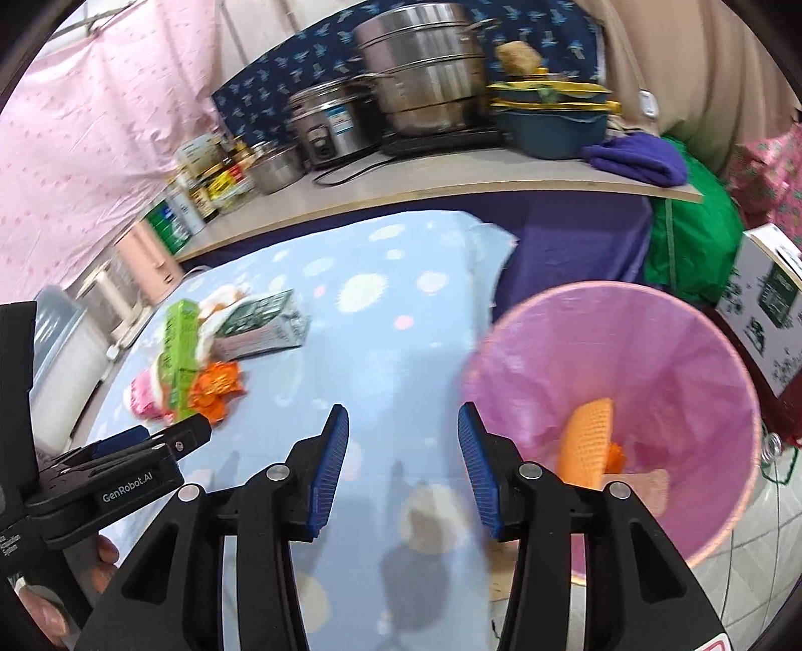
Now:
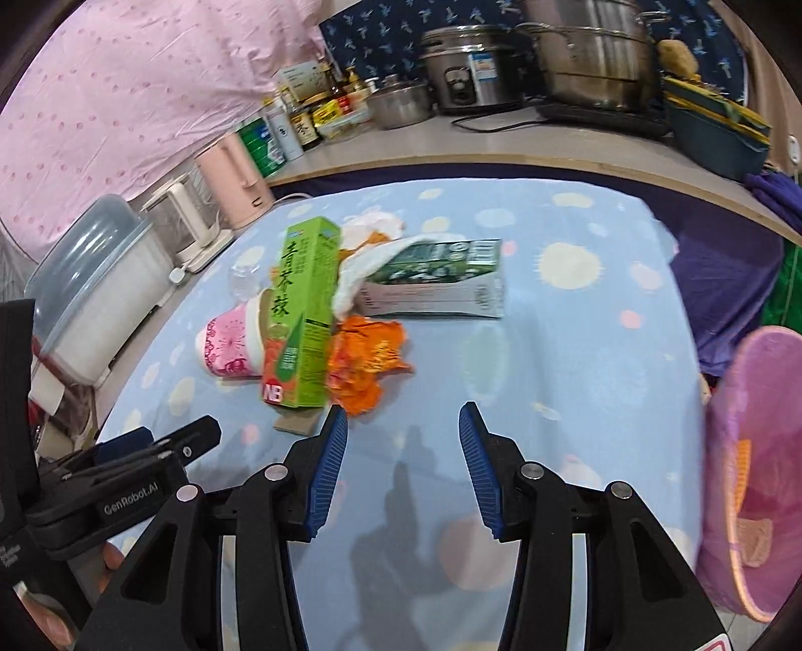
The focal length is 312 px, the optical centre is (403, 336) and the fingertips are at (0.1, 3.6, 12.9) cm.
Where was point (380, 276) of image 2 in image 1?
[221, 332]
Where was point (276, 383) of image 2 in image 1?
[169, 413]
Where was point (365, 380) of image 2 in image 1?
[208, 400]
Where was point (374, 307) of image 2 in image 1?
[227, 353]
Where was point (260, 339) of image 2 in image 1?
[159, 387]
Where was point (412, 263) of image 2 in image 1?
[238, 319]
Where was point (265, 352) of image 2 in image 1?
[163, 394]
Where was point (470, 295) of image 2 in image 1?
[273, 334]
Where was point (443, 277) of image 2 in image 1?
[253, 325]
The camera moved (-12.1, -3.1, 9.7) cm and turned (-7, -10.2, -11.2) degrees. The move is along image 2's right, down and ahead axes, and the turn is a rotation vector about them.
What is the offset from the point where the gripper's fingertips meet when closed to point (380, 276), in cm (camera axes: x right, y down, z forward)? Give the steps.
In image 1: (221, 332)
Lens distortion: too large to triangulate
Depth by eye ≈ 23.5 cm
Right of the camera = (x - centre x) · depth / focal length = (380 - 403) · 23.5 / 312 = -1.7 cm
Down from the camera = (y - centre y) · depth / focal length = (276 - 336) · 23.5 / 312 = -4.5 cm
From the fingertips = (right, down, depth) - fingertips = (-1.7, -4.5, 23.5) - (0.1, 3.6, 12.9) = (-1.8, -8.1, 10.6) cm
Would closing now pinch that exact spot? no
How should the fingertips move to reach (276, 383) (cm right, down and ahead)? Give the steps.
In image 1: (169, 413)
Lens distortion: too large to triangulate
Depth by eye ≈ 21.2 cm
Right of the camera ≈ -9.2 cm
Down from the camera ≈ 3.4 cm
From the fingertips = (right, down, depth) - fingertips = (-9.2, 3.4, 21.2) - (0.1, 3.6, 12.9) = (-9.3, -0.2, 8.3) cm
Would closing now pinch that exact spot? no
